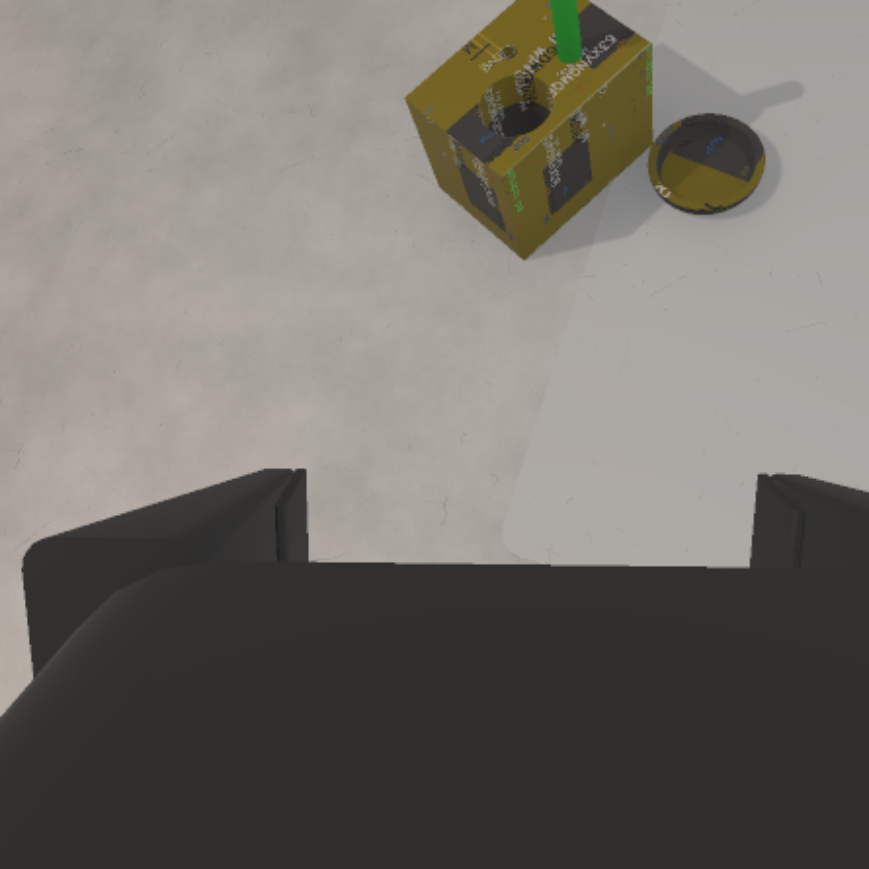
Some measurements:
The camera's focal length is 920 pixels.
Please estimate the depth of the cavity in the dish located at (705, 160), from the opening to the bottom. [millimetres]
9 millimeters
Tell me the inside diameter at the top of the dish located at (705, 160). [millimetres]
47 millimeters
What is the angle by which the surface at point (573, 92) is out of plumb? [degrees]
90°
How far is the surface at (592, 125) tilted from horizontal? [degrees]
90°
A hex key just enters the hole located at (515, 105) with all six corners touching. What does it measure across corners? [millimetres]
33 millimeters
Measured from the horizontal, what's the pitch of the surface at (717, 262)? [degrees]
0°
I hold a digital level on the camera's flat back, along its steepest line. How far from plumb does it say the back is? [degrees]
67°
